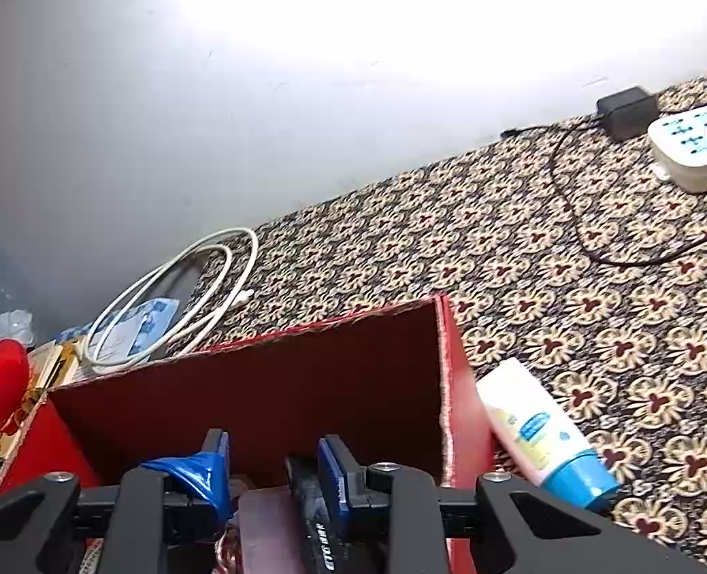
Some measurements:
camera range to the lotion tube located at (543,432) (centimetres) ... 26.7
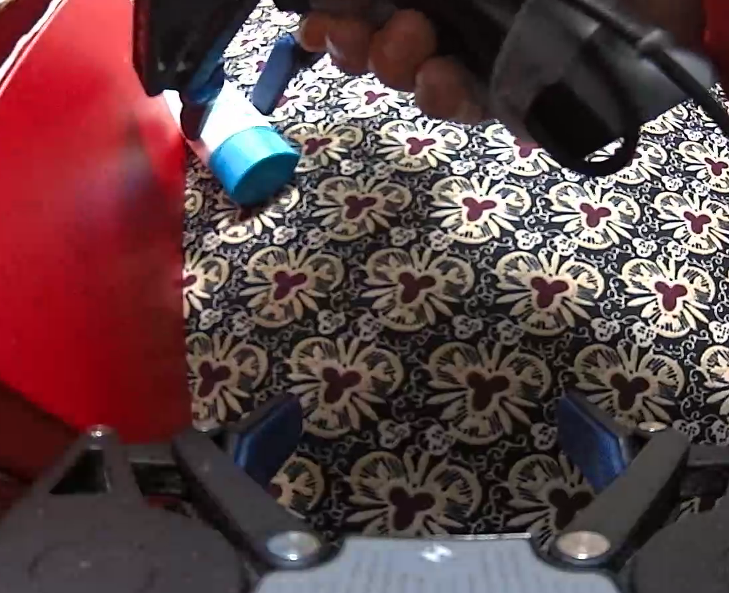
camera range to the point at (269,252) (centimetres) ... 21.1
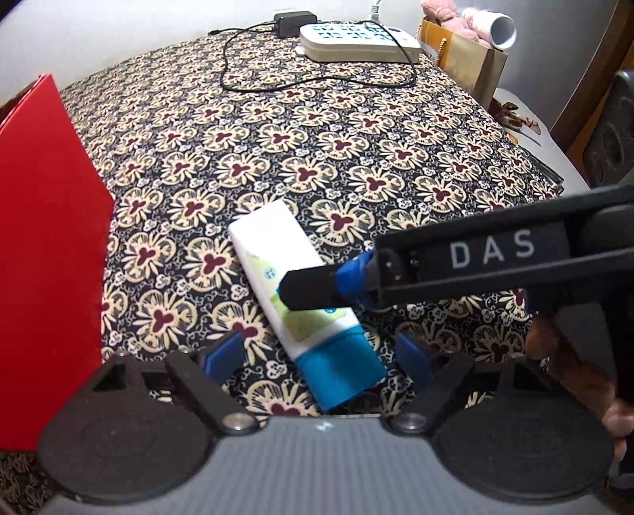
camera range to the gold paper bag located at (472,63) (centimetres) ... 33.5
